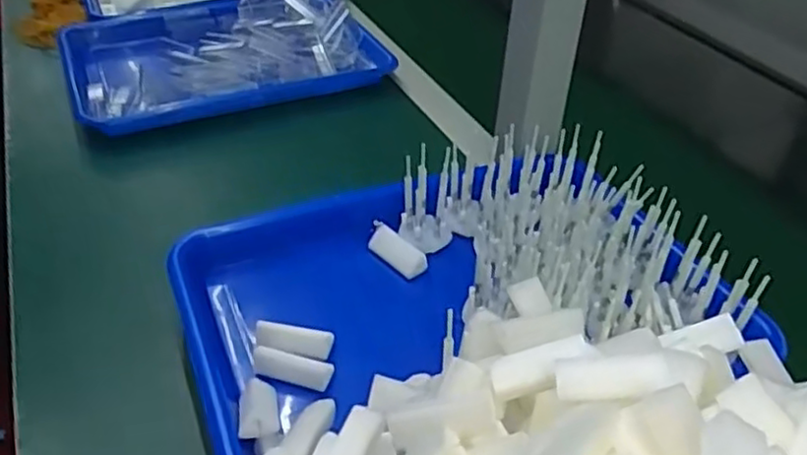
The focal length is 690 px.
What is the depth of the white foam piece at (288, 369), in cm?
40.5
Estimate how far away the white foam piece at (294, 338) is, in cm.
42.0
